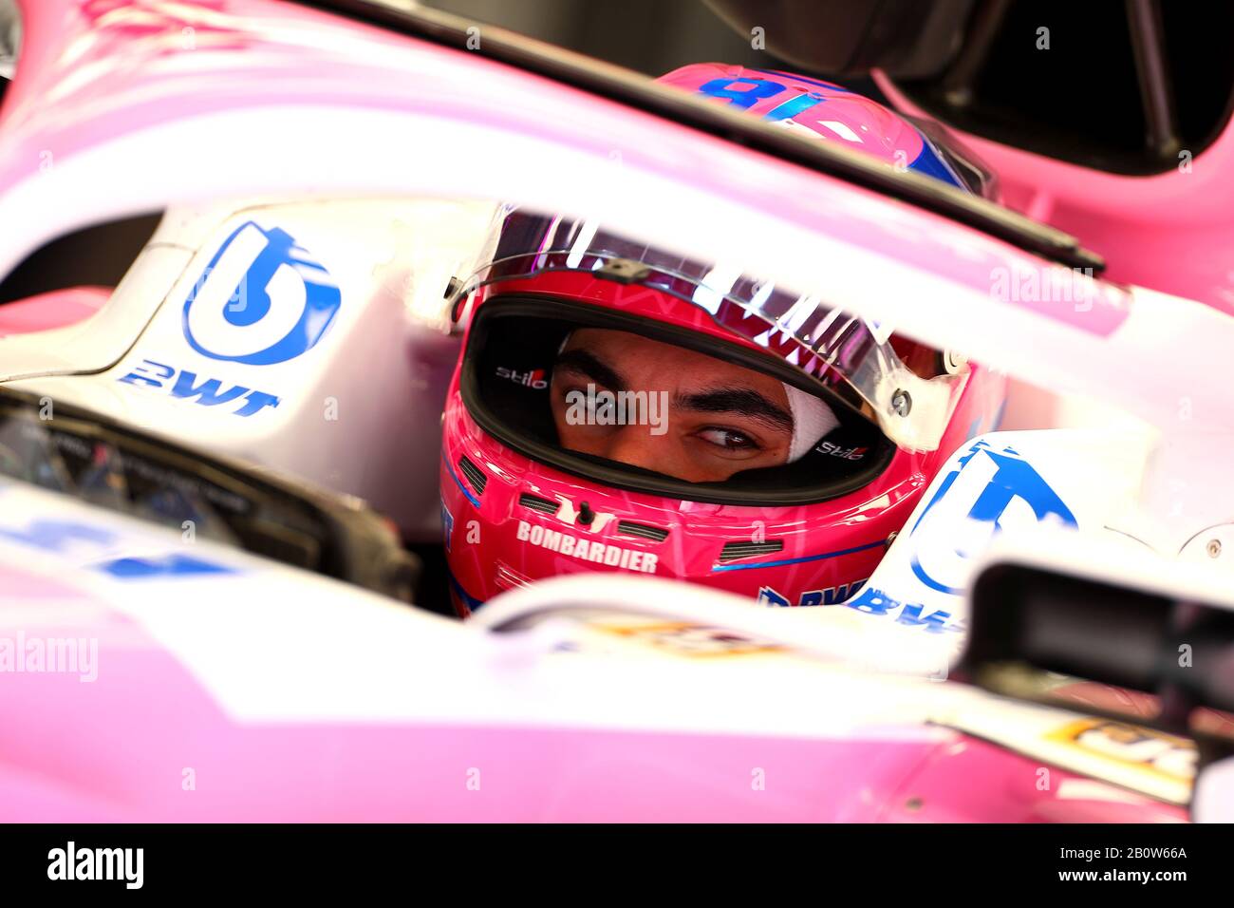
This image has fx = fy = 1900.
### How wide should I open the fingers to get around the pink helmet at pixel (x=692, y=401)? Report lengths in mm. Answer in JSON.
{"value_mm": 253}

### Quick one: depth of the pink helmet at pixel (x=692, y=401)? Report lengths in mm. Answer in JSON.
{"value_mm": 940}

### Calculate the distance from the open visor at pixel (x=744, y=316) to the pink helmet at pixel (x=692, y=401). Report lengths in mm. Answer in JSON.
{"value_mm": 81}

